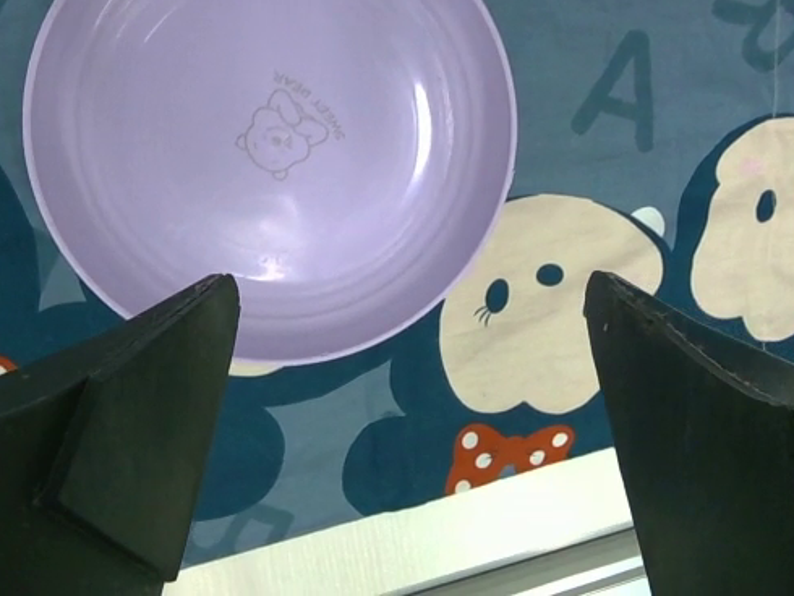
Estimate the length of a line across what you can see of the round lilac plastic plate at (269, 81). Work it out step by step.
Real size ≈ 19.7 cm
Opposite edges: (41, 31), (499, 205)
Size in the image = sqrt((499 - 41)^2 + (205 - 31)^2) = 490 px
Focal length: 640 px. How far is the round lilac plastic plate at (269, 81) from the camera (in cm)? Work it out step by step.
Distance = focal length * real size / size in the image = 640 * 19.7 / 490 = 25.7 cm
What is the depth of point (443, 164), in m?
0.300
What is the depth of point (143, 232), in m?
0.272
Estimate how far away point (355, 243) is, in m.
0.301
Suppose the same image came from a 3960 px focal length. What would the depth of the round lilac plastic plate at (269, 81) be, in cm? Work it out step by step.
Distance = focal length * real size / size in the image = 3960 * 19.7 / 490 = 159.2 cm
